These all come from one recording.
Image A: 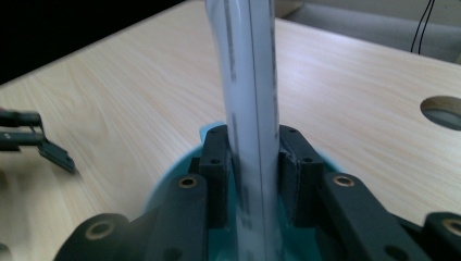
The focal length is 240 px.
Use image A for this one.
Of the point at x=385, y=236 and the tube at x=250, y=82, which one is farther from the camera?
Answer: The tube at x=250, y=82
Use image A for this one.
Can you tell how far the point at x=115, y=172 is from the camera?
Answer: 24.3 cm
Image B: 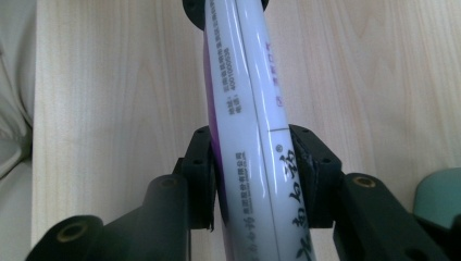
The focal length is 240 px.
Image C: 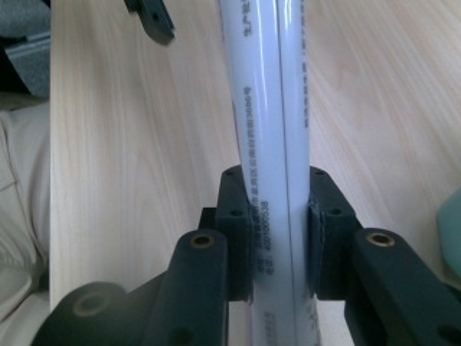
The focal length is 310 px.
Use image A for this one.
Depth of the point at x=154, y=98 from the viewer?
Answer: 32.4 cm
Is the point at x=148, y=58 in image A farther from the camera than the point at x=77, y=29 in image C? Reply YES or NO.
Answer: YES
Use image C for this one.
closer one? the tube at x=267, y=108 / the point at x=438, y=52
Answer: The tube at x=267, y=108
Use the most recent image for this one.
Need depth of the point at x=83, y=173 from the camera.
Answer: 24.2 cm
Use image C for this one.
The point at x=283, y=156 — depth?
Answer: 7.8 cm
